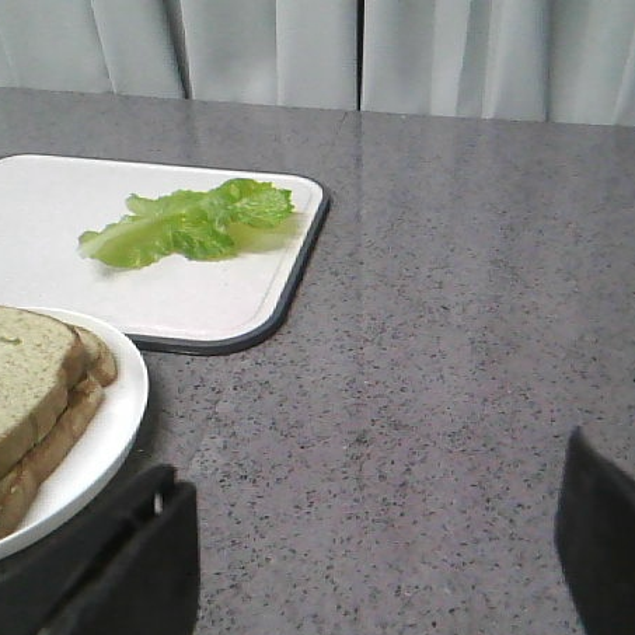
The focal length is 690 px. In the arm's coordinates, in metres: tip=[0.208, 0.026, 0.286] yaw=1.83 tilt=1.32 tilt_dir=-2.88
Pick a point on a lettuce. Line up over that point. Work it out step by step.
Lettuce: at (198, 224)
Where the gripper would land: below the picture
Offset right in the picture ≈ -0.128 m
Offset up in the picture ≈ 0.376 m
Picture right, in the arm's axes = (cos(yaw), sin(yaw)) = (cos(1.83), sin(1.83)) = (-0.256, 0.967)
Picture up, in the arm's axes = (-sin(yaw), cos(yaw)) = (-0.967, -0.256)
Move = offset right × picture right + offset up × picture up = -0.128 × (-0.256, 0.967) + 0.376 × (-0.967, -0.256) = (-0.331, -0.220) m
New position = tip + move = (0.208, 0.026) + (-0.331, -0.220) = (-0.123, -0.194) m
Distance to move = √((-0.331)² + (-0.220)²) = 0.397 m
Lined up before moving (within 0.02 m)? 0.397 ≥ 0.02, so no
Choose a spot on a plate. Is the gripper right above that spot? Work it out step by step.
Plate: at (94, 459)
Where the gripper would land: below the picture
Offset right in the picture ≈ -0.138 m
Offset up in the picture ≈ 0.162 m
Picture right, in the arm's axes = (cos(yaw), sin(yaw)) = (cos(1.83), sin(1.83)) = (-0.256, 0.967)
Picture up, in the arm's axes = (-sin(yaw), cos(yaw)) = (-0.967, -0.256)
Move = offset right × picture right + offset up × picture up = -0.138 × (-0.256, 0.967) + 0.162 × (-0.967, -0.256) = (-0.121, -0.175) m
New position = tip + move = (0.208, 0.026) + (-0.121, -0.175) = (0.087, -0.149) m
Distance to move = √((-0.121)² + (-0.175)²) = 0.213 m
Lined up (within 0.02 m)? 0.213 ≥ 0.02, so no
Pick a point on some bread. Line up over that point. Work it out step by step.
Bread: at (7, 386)
Where the gripper would land: below the picture
Offset right in the picture ≈ -0.179 m
Offset up in the picture ≈ 0.181 m
Picture right, in the arm's axes = (cos(yaw), sin(yaw)) = (cos(1.83), sin(1.83)) = (-0.256, 0.967)
Picture up, in the arm's axes = (-sin(yaw), cos(yaw)) = (-0.967, -0.256)
Move = offset right × picture right + offset up × picture up = -0.179 × (-0.256, 0.967) + 0.181 × (-0.967, -0.256) = (-0.129, -0.219) m
New position = tip + move = (0.208, 0.026) + (-0.129, -0.219) = (0.079, -0.193) m
Distance to move = √((-0.129)² + (-0.219)²) = 0.254 m
Lined up before moving (within 0.02 m)? 0.254 ≥ 0.02, so no
